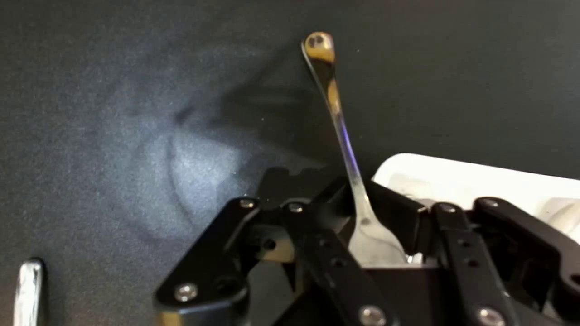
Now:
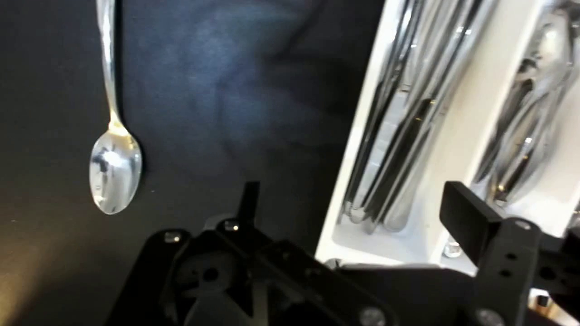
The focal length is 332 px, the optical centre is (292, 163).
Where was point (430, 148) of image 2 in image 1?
out of view
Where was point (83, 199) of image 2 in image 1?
out of view
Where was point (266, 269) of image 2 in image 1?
on the gripper
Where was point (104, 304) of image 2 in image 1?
out of view
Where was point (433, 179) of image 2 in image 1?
out of view
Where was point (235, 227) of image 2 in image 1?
on the gripper
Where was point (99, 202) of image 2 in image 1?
out of view
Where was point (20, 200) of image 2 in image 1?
out of view
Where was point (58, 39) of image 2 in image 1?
out of view
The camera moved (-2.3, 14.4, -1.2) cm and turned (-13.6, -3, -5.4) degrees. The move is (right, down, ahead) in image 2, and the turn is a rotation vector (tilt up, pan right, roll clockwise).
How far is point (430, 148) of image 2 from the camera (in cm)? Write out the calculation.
In image 1: out of view, so can't triangulate
Depth ~ 28.0 cm
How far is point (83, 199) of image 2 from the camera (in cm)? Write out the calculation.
In image 1: out of view, so can't triangulate
Depth ~ 28.3 cm
